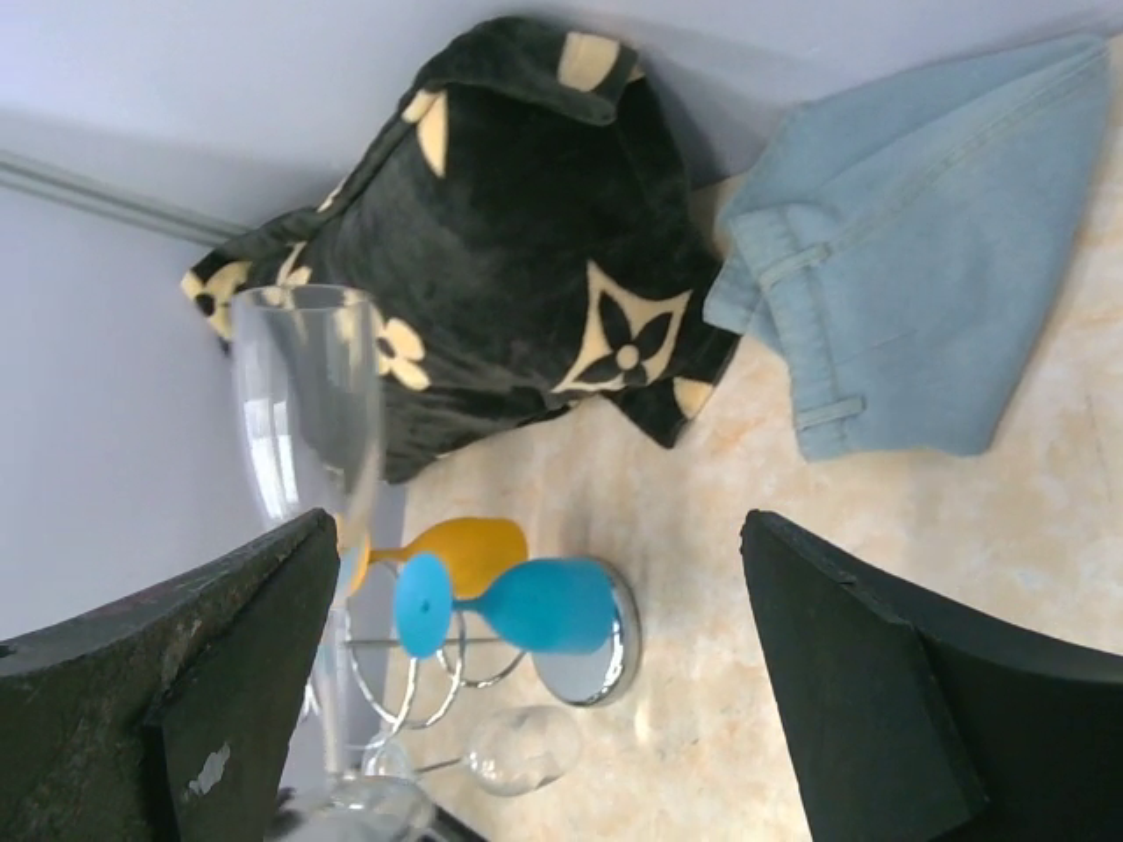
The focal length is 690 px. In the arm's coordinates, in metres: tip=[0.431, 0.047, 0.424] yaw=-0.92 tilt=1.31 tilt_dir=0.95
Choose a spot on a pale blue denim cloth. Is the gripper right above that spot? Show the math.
Pale blue denim cloth: at (902, 223)
Spot straight below the gripper: (1046, 596)
Offset right in the picture ≈ -0.031 m
Offset up in the picture ≈ 0.256 m
Picture right, in the arm's axes = (cos(yaw), sin(yaw)) = (cos(-0.92), sin(-0.92)) = (0.606, -0.796)
Picture up, in the arm's axes = (-sin(yaw), cos(yaw)) = (0.796, 0.606)
Move = offset right × picture right + offset up × picture up = -0.031 × (0.606, -0.796) + 0.256 × (0.796, 0.606) = (0.185, 0.180) m
New position = tip + move = (0.431, 0.047) + (0.185, 0.180) = (0.616, 0.227) m
Length of the move = √(0.185² + 0.180²) = 0.258 m
Lined up (within 0.02 m)? 0.258 ≥ 0.02, so no
